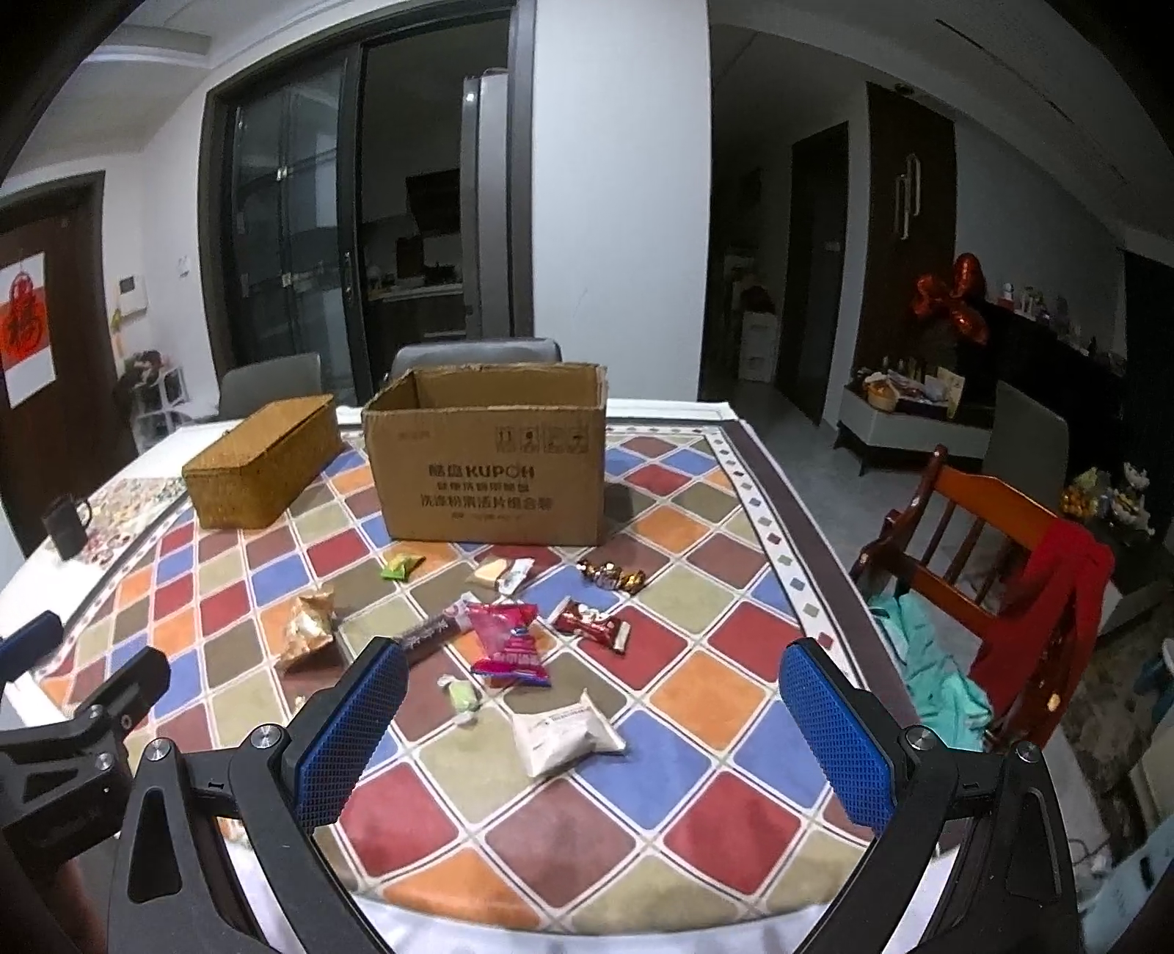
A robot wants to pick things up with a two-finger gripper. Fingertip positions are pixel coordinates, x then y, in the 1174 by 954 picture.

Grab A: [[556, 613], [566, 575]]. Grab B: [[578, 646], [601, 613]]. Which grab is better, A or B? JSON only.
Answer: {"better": "B", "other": "finger_hits_object"}

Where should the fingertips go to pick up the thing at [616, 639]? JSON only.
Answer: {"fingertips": [[547, 609], [640, 650]]}

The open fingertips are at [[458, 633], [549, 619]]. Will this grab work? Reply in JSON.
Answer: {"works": true}

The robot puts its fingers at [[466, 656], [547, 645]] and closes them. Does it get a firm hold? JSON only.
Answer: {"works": true}

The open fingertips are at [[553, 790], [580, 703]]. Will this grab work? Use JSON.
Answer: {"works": false, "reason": "slips"}

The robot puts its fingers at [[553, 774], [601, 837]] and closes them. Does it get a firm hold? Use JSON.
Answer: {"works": false, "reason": "finger_hits_object"}

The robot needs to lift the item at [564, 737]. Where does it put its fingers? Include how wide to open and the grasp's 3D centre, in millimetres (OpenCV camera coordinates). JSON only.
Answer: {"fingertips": [[501, 757], [625, 721]], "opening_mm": 85, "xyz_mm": [-19, 152, 265]}

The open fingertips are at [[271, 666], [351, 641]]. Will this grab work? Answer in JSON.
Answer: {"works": true}

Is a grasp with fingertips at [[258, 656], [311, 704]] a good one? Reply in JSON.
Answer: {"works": false, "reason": "slips"}

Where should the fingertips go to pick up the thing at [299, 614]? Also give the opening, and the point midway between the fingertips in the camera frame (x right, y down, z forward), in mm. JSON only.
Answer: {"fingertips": [[274, 646], [356, 638]], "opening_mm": 83, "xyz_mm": [-237, 116, 317]}

